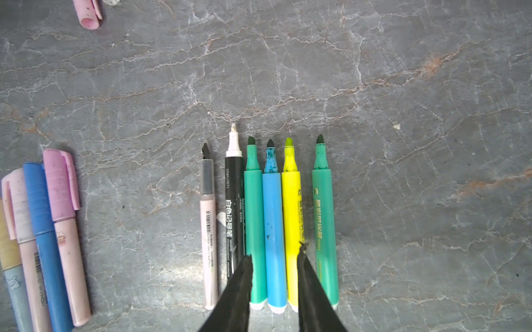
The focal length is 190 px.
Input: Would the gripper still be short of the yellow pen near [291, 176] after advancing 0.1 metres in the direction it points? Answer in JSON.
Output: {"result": false}
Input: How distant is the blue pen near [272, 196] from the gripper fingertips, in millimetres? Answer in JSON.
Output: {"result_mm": 54}
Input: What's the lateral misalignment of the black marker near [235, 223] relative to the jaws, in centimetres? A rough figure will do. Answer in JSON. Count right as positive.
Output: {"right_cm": -3}
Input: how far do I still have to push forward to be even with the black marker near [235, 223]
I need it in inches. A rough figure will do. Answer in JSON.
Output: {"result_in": 2}
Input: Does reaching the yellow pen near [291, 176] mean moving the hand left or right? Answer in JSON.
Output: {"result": "right"}
